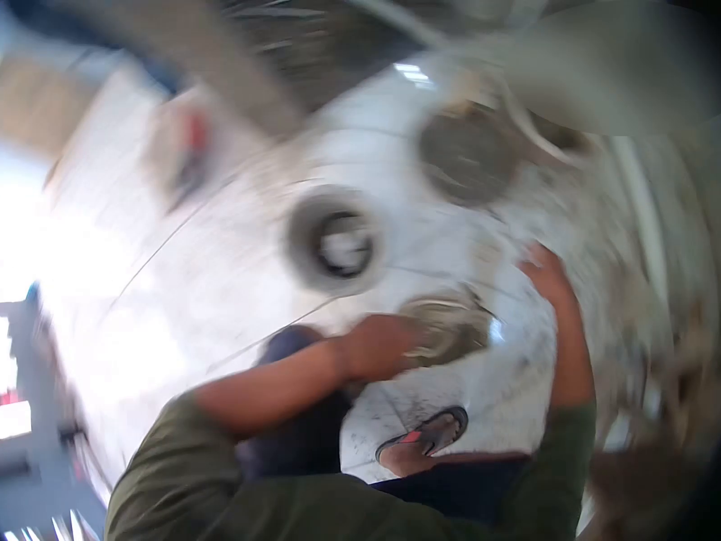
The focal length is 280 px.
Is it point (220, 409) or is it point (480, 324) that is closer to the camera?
point (220, 409)

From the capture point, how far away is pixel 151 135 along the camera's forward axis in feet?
2.333

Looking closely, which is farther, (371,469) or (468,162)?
(371,469)

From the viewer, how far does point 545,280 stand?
1.304 ft

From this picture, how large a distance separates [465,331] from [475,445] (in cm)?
37.0

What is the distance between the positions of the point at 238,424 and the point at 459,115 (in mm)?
709

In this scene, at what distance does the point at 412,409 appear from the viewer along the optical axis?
681 mm

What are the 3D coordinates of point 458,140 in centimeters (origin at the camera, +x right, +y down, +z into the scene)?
(23.6, -30.0, 57.4)

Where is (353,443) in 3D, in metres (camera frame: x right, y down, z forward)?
(-0.007, 0.507, 0.702)

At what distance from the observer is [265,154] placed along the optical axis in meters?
0.770

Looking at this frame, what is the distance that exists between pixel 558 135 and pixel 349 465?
103.5cm

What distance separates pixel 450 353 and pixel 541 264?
1.122 feet

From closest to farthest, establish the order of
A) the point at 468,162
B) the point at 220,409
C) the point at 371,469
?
the point at 220,409 < the point at 468,162 < the point at 371,469

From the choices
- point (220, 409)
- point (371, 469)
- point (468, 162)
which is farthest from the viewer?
point (371, 469)

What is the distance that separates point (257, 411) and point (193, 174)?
2.687ft

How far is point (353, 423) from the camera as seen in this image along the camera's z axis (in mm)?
701

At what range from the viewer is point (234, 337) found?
2.560ft

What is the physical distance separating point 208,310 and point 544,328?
100.5 centimetres

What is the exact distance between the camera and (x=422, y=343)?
0.673 m

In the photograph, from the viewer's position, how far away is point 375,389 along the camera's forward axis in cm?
69.2

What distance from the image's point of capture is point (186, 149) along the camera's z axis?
28.52 inches

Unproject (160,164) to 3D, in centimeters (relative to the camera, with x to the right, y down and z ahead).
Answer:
(-71.8, -39.0, 75.7)
